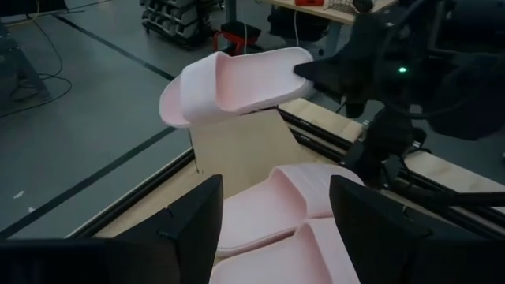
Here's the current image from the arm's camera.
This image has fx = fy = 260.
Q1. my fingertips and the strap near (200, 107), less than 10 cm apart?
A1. no

